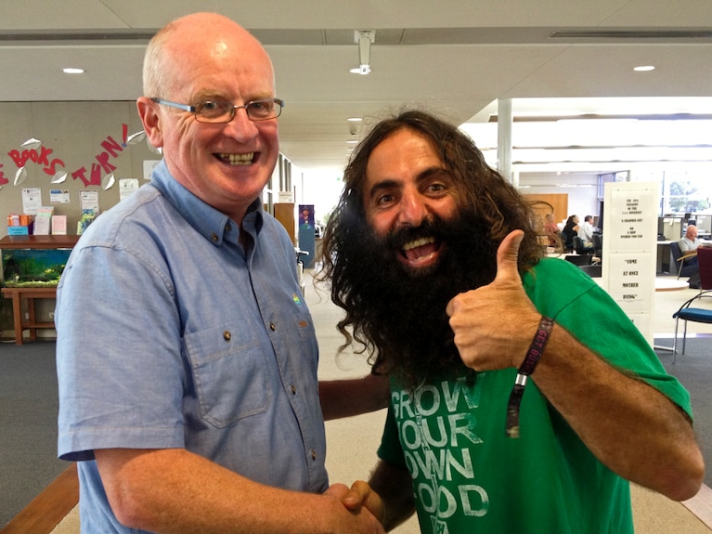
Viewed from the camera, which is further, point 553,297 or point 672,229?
point 672,229

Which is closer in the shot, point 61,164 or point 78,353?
point 78,353

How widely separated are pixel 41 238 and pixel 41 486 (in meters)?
4.90

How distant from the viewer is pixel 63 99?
737cm

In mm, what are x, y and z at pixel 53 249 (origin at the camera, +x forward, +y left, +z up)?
(7782, 4128, 240)

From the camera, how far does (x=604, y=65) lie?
541 centimetres

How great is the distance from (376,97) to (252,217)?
5814 millimetres

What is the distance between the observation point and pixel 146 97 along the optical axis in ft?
4.19

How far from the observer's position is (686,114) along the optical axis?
11.4 m

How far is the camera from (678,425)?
105 centimetres

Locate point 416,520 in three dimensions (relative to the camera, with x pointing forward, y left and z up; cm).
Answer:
(335, -35, -148)

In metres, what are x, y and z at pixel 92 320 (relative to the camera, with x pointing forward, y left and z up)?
(0.98, 0.45, -0.09)

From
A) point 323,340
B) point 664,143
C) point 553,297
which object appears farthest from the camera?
point 664,143

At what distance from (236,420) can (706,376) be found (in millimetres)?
6261

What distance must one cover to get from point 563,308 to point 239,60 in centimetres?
86

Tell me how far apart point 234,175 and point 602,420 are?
0.90 m

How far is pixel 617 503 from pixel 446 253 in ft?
2.21

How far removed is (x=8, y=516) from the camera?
3348 mm

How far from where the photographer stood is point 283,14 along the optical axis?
394cm

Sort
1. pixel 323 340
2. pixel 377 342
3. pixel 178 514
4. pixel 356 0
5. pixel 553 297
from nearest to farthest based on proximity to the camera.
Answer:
1. pixel 178 514
2. pixel 553 297
3. pixel 377 342
4. pixel 356 0
5. pixel 323 340

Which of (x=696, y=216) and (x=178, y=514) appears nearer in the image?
(x=178, y=514)

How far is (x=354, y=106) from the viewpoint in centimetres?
774

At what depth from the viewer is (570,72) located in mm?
5707
